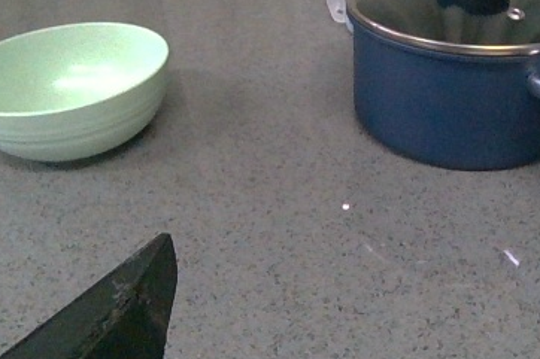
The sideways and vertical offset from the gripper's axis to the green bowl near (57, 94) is 23.3 centimetres left and 13.5 centimetres down.
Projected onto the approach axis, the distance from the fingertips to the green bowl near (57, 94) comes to 31.1 centimetres.
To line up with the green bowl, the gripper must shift left.
